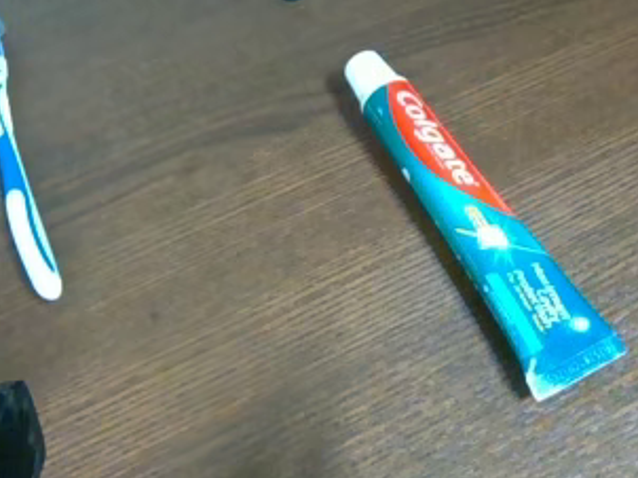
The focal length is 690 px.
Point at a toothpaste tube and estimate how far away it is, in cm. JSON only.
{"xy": [563, 337], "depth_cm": 20.9}
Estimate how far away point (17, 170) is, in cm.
26.0
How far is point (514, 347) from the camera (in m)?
0.210
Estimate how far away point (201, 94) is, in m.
0.294
